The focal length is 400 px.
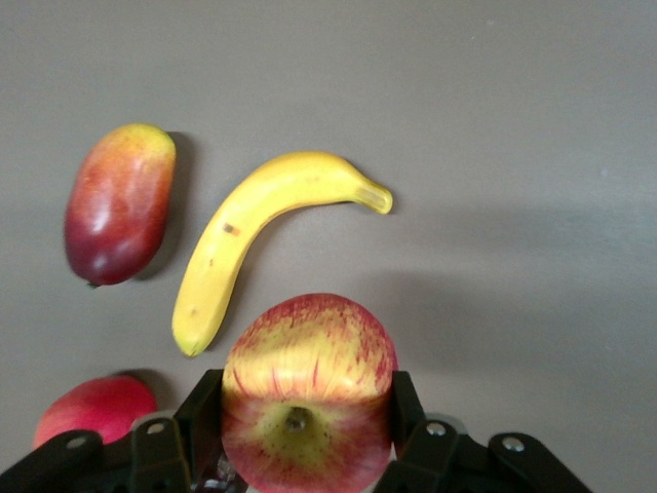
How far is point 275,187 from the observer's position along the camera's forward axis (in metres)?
0.263

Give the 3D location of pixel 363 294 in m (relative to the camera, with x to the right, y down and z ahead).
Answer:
(0.024, 0.032, 0.298)

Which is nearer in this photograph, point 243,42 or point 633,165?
point 633,165

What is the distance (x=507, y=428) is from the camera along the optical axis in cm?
29.1

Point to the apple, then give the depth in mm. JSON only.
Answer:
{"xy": [306, 387], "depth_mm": 129}

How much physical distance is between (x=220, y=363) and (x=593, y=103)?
1.089 ft

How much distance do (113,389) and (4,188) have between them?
198 mm

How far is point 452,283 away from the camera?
28.8cm

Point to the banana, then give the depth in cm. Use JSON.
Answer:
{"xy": [257, 231], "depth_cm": 27.4}

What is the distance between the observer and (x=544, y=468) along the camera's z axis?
3.72 inches

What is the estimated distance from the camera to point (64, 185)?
12.81 inches

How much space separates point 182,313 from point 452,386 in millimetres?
203

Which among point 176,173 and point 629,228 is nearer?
point 629,228

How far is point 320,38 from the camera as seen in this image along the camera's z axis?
28.9 centimetres

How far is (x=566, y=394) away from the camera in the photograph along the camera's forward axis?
0.928ft

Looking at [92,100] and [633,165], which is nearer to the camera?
[633,165]

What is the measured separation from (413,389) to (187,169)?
24.8 centimetres

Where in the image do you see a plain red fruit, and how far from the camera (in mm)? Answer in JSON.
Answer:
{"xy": [90, 408], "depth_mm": 272}

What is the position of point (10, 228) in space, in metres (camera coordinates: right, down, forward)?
(-0.273, -0.019, 0.335)

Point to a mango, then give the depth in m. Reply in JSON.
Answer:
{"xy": [119, 202], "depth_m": 0.265}

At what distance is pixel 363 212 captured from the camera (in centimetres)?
29.3
